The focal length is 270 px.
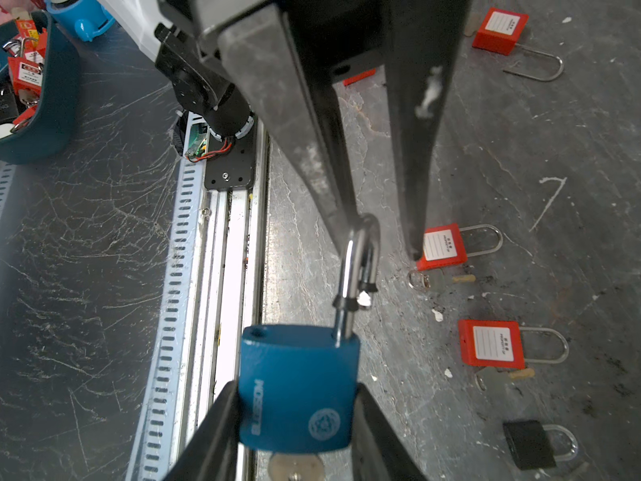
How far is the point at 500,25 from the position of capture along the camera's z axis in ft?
1.149

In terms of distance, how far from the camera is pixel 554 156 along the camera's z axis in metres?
0.325

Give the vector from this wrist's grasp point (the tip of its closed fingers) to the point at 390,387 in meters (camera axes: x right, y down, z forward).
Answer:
(0.079, 0.091, 0.192)

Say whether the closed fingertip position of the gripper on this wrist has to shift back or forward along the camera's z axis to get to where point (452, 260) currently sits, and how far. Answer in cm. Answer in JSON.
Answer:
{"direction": "forward", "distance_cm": 19.7}

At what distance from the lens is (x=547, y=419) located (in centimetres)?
26.7

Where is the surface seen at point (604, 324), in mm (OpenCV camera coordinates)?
(261, 73, 281)

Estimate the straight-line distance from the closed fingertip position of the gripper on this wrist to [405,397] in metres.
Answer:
0.232

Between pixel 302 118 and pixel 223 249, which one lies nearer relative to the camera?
pixel 302 118

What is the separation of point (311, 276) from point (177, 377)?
19.6 centimetres

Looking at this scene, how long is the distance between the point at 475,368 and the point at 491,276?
8.9cm

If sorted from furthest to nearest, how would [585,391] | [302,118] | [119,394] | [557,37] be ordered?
1. [557,37]
2. [119,394]
3. [585,391]
4. [302,118]

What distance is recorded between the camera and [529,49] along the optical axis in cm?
36.1

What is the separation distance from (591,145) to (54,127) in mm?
723

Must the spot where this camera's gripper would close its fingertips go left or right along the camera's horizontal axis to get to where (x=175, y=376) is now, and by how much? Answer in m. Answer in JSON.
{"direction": "left", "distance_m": 0.165}

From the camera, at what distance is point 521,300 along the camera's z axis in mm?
293

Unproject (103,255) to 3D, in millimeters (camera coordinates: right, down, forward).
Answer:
(-314, 20, 362)

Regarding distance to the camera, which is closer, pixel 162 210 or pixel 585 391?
pixel 585 391

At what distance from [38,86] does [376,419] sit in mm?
628

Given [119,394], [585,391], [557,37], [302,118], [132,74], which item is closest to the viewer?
[302,118]

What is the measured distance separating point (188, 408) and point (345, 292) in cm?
31.4

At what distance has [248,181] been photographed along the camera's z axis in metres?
0.353

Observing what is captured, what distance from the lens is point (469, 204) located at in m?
0.322

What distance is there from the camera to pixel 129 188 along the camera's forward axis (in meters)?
0.384

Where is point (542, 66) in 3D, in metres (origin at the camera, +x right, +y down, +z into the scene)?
(0.263, -0.195, 0.354)

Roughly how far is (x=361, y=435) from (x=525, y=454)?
0.882ft

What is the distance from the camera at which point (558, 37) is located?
1.182ft

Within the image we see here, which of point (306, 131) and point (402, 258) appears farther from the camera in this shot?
point (402, 258)
